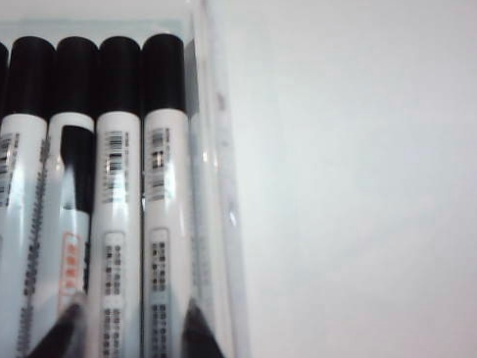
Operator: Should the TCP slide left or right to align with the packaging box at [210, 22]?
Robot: right
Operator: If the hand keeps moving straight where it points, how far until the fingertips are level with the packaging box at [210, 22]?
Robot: approx. 4.8 in
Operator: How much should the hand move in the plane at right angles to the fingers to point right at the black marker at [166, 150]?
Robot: 0.2 in to the right and 0.4 in up
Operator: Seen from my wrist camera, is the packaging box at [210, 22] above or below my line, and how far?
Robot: 1.3 in up
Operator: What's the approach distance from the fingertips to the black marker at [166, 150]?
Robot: approx. 2.2 in
